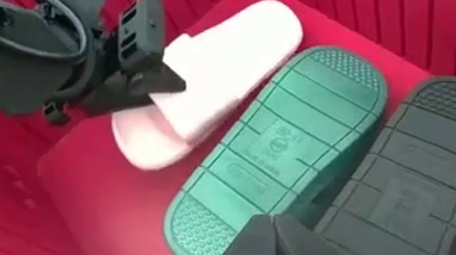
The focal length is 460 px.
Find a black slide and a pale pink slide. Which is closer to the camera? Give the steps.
Black slide: at (414, 182), depth ~ 31.9 cm
Pale pink slide: at (225, 51), depth ~ 48.5 cm
Comparison: 31.9 < 48.5
Answer: black slide
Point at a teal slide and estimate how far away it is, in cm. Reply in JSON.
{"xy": [271, 156], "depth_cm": 37.0}
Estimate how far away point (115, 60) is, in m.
0.367
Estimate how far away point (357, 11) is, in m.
0.486
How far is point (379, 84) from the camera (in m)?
0.408
